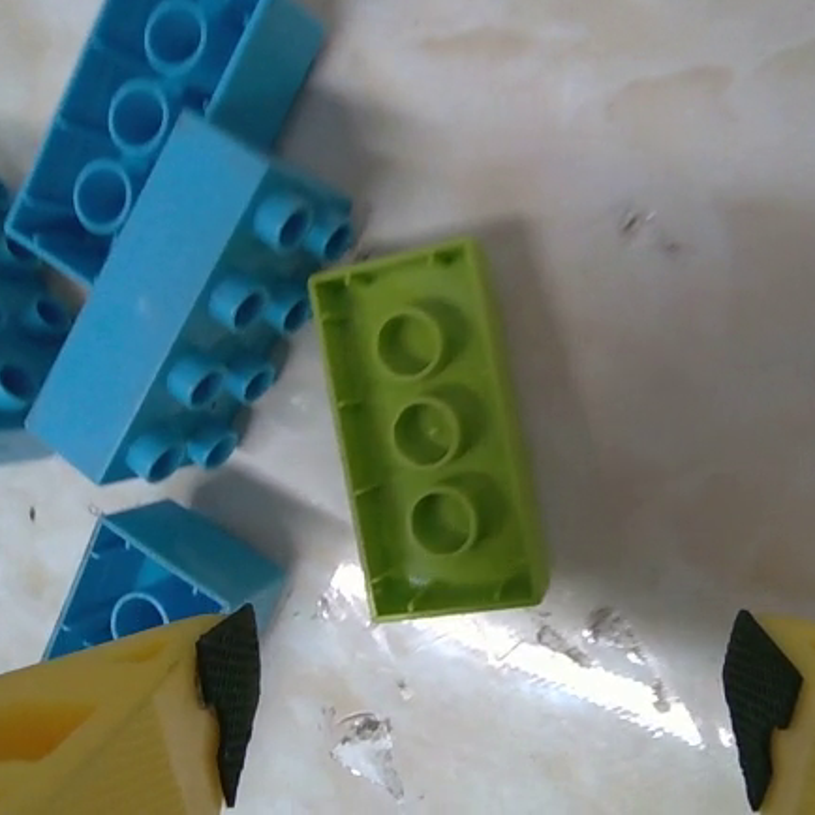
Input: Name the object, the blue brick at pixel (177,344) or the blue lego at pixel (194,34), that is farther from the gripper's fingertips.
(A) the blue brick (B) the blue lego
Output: (B) the blue lego
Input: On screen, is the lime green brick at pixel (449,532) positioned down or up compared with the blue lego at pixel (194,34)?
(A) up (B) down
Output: (B) down
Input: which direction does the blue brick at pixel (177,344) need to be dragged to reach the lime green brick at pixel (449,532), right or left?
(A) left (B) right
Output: (B) right
